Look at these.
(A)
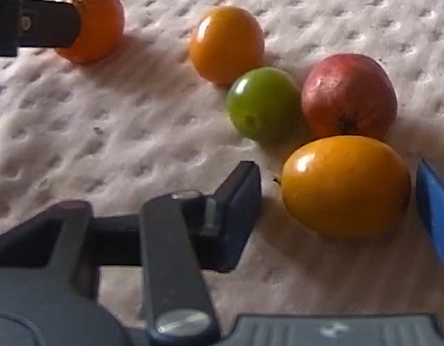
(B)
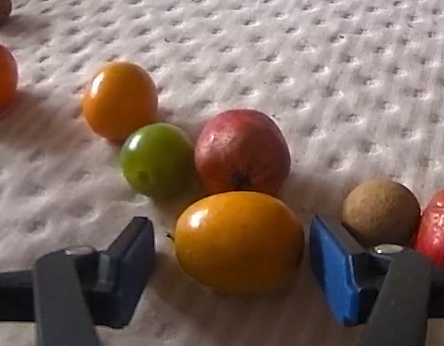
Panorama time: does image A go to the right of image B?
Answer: No
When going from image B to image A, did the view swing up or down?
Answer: Down
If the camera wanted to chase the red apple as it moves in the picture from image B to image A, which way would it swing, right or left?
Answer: Right
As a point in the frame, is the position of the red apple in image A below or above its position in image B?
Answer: Above
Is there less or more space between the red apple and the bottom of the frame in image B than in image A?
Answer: Less
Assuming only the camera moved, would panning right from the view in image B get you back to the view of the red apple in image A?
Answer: No
